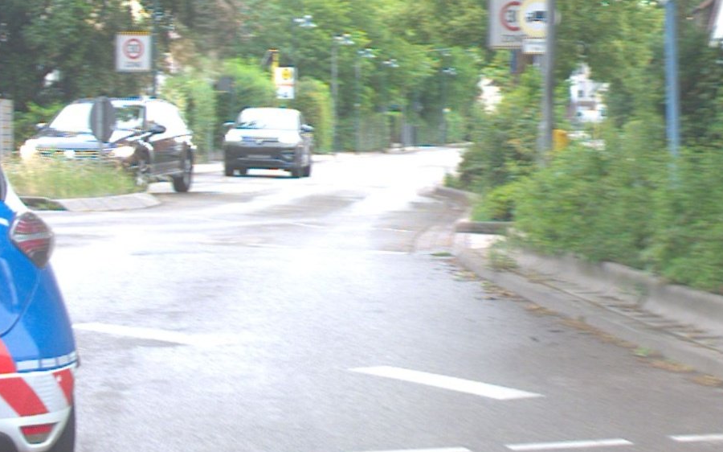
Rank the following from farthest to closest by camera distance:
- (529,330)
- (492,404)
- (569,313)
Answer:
(569,313) > (529,330) > (492,404)

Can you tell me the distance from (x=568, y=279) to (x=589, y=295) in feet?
3.89

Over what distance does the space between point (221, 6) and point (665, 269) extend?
157ft

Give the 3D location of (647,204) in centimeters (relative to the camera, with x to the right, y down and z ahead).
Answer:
(186, -14, 1793)

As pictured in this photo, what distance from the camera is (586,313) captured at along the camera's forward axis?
16672mm

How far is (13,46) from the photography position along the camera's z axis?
206ft

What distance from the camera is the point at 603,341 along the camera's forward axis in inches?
602

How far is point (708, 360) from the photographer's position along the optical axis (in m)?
13.8

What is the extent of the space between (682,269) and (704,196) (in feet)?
1.72

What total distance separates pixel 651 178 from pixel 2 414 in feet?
33.5

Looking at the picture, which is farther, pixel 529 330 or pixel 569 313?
pixel 569 313

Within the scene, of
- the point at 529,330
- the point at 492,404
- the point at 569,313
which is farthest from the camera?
the point at 569,313

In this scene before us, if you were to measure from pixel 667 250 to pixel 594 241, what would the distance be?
2.07 metres

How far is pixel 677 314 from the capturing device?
52.3ft

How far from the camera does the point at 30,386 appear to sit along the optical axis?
8995mm

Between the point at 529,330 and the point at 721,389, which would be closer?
the point at 721,389

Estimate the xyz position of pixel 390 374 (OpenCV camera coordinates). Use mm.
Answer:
(145, 735, 13822)

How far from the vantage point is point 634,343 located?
15.2 meters

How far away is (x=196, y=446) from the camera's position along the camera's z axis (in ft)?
36.8

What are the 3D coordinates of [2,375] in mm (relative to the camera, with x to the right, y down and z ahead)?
(-1176, 487, 9025)

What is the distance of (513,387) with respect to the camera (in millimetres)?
13192

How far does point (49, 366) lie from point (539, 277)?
9963 millimetres

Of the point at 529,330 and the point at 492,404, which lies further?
the point at 529,330
